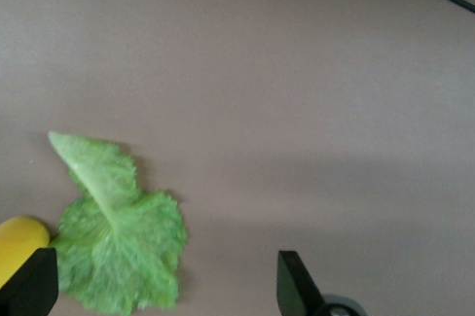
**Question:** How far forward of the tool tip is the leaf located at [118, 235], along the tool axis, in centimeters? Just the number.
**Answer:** 14.1

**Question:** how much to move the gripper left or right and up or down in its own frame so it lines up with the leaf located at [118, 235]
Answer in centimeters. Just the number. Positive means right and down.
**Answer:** -5.1, 5.0

